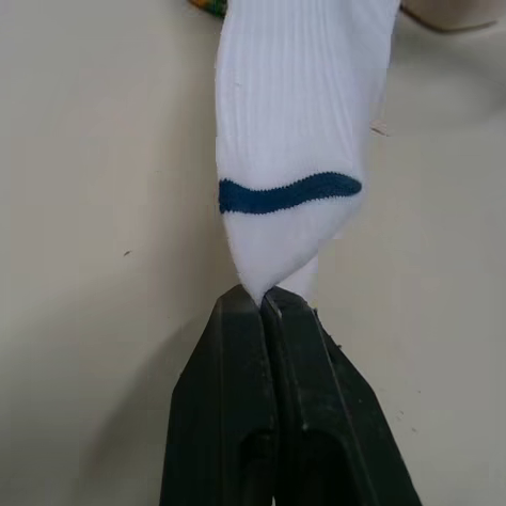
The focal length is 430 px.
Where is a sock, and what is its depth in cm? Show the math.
Location: (302, 64)
Opposite edges: (217, 133), (362, 157)
Apparent size = sqrt((362 - 217)^2 + (157 - 133)^2) = 147 px
Physical size: about 3.9 cm
Distance from the camera = focal length * physical size / apparent size = 430 * 3.9 / 147 = 11.4 cm
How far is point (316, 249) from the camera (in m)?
0.10
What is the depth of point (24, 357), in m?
0.10
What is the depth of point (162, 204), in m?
0.14
